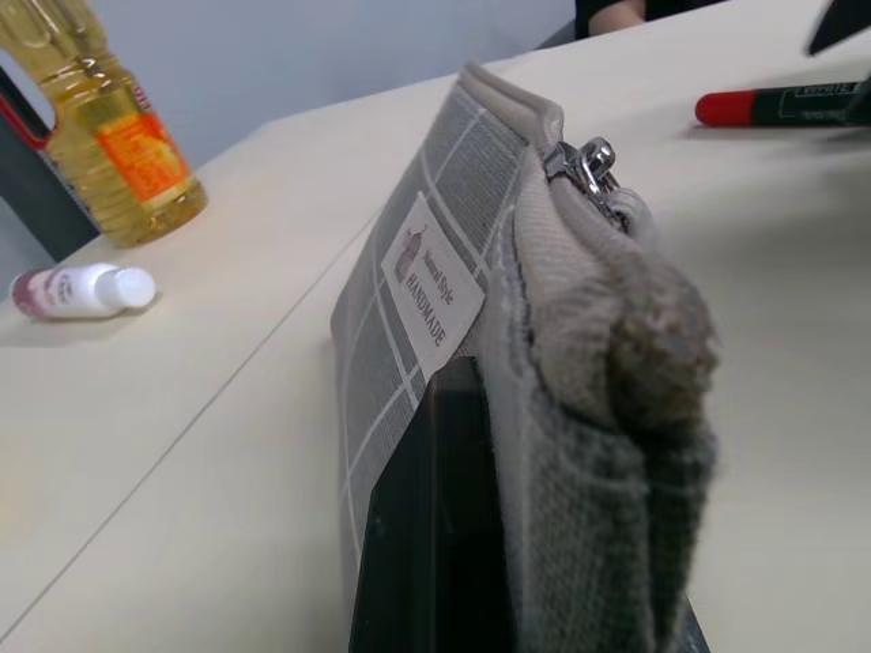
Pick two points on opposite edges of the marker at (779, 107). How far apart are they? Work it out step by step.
Physical size ≈ 1.8 cm
Edges: (778, 89), (781, 126)
Apparent size = √((781 - 778)² + (126 - 89)²) = 37 px
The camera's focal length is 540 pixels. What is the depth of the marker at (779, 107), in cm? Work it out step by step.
Distance from the camera = focal length · physical size / apparent size = 540 · 1.8 / 37 = 26.3 cm
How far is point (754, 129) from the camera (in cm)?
28.1
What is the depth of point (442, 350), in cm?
12.1
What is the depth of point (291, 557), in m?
0.162
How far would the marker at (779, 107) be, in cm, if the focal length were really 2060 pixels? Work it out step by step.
Distance from the camera = focal length · physical size / apparent size = 2060 · 1.8 / 37 = 100.2 cm
